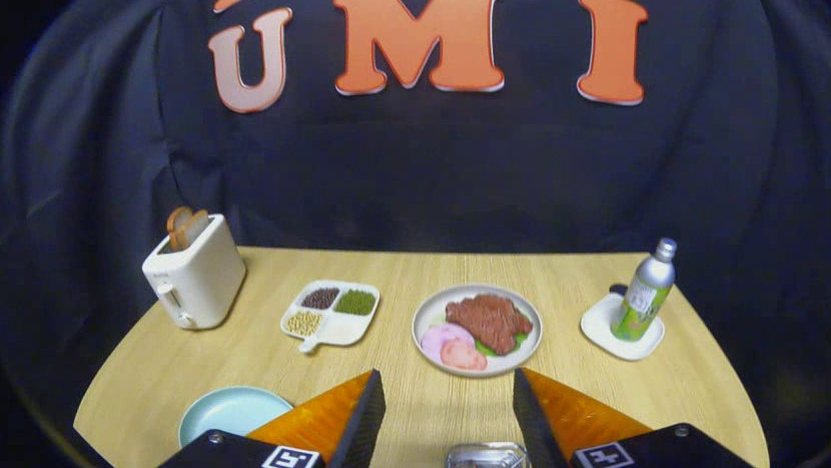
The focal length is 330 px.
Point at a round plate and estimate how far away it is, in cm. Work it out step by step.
Pixel: (429, 315)
Opposite edges: (412, 330), (542, 330)
Size in pixels = 542 - 412 = 130 px
Actual size ~ 20.4 cm
Depth = focal length * actual size / size in pixels = 330 * 20.4 / 130 = 51.8 cm
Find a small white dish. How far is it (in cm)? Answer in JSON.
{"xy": [598, 317], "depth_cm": 49.0}
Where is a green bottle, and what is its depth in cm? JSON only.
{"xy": [656, 275], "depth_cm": 35.5}
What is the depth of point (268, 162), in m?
0.75
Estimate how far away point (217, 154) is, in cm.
75.9
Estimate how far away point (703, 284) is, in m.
0.70
